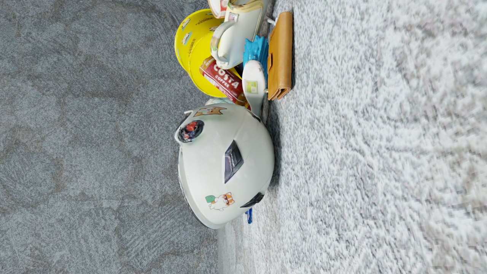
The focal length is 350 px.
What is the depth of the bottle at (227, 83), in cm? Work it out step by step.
Endpoints: (201, 64), (250, 107)
Physical span ≈ 16.3 cm
Span in pixels = √((250 - 201)² + (107 - 64)²) = 65 px
Depth = focal length · physical span / span in pixels = 350 · 16.3 / 65 = 87.8 cm
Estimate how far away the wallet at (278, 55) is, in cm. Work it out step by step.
Endpoints: (281, 13), (279, 99)
Physical span ≈ 15.5 cm
Span in pixels = √((281 - 279)² + (99 - 13)²) = 86 px
Depth = focal length · physical span / span in pixels = 350 · 15.5 / 86 = 63.1 cm
